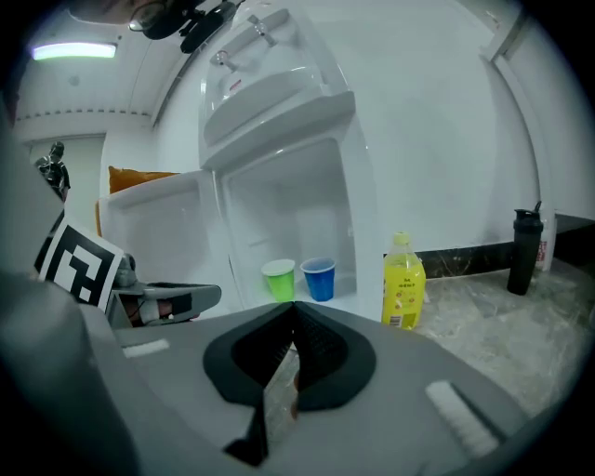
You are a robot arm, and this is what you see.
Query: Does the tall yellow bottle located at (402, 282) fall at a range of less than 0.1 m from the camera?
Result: no
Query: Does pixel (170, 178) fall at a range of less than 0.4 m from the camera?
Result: yes
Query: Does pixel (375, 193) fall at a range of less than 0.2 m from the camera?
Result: yes
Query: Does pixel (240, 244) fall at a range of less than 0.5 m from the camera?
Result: yes
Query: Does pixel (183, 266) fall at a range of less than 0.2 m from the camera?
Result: no
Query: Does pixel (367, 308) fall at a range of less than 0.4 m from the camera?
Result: yes
